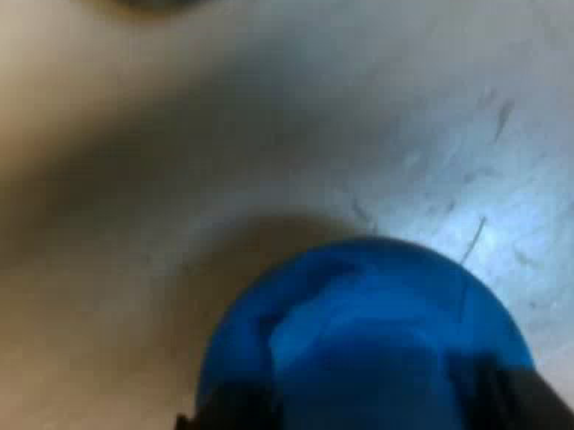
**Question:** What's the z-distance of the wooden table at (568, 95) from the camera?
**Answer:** 17.7 centimetres

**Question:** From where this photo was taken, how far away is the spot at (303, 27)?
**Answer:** 17.7 centimetres

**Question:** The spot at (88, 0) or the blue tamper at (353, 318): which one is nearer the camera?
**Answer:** The blue tamper at (353, 318)

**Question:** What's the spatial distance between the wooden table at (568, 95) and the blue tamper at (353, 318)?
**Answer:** 8.4 centimetres

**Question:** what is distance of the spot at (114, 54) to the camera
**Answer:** 17.6 centimetres

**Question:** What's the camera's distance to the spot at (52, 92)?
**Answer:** 17.5 centimetres

